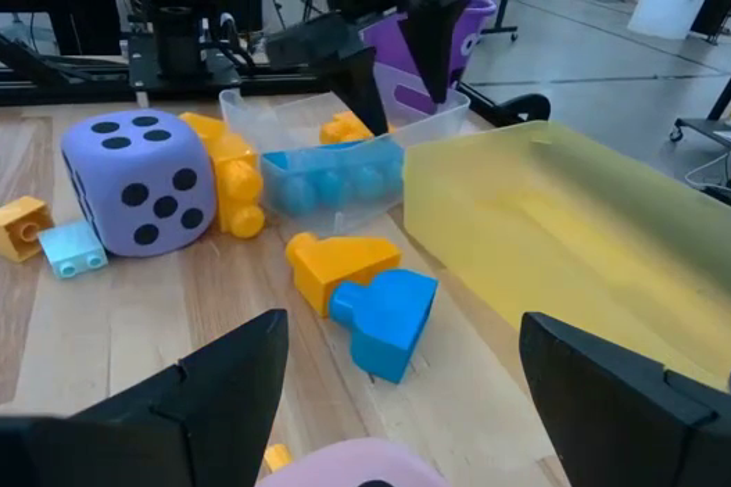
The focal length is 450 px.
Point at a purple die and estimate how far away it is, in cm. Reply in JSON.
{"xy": [142, 181], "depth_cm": 28.4}
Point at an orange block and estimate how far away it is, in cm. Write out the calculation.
Position in the image: (334, 264)
Edges: (295, 287), (366, 236)
Apparent size = √((366 - 295)² + (287 - 236)²) = 87 px
Actual size ≈ 5.9 cm
Distance from the camera = focal length · actual size / apparent size = 450 · 5.9 / 87 = 30.5 cm
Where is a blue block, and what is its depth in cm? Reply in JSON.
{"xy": [384, 322], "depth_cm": 25.6}
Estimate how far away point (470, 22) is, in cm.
51.0
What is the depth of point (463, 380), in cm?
26.8
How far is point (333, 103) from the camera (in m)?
0.597
